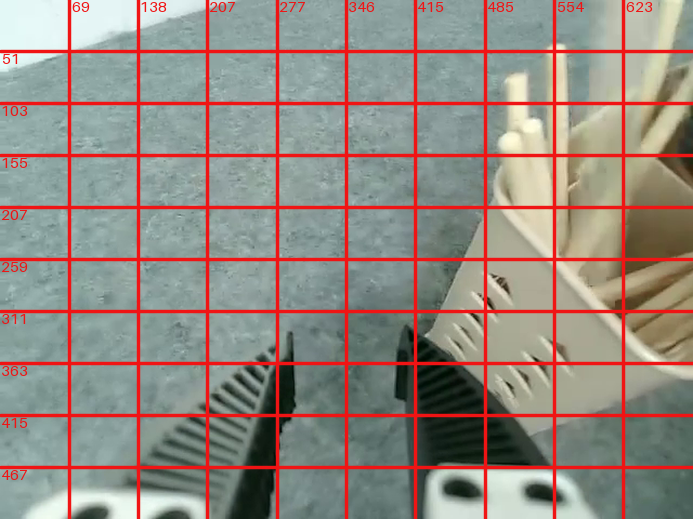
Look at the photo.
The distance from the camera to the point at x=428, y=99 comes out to 323 mm.
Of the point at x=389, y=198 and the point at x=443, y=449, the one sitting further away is the point at x=389, y=198.
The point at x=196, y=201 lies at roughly 287 mm from the camera.
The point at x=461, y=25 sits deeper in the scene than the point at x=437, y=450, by 264 mm.
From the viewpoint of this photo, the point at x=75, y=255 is 270 mm away.
